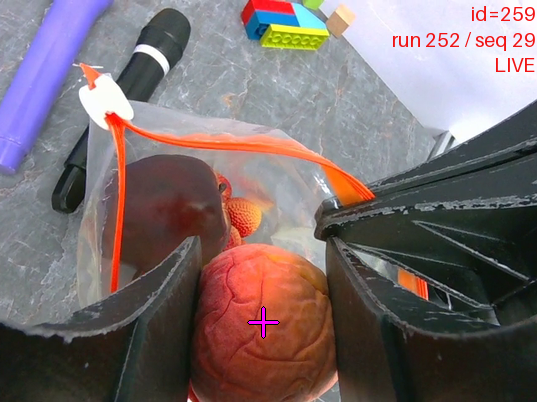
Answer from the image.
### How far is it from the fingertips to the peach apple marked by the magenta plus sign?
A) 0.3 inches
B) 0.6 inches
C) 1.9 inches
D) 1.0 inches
C

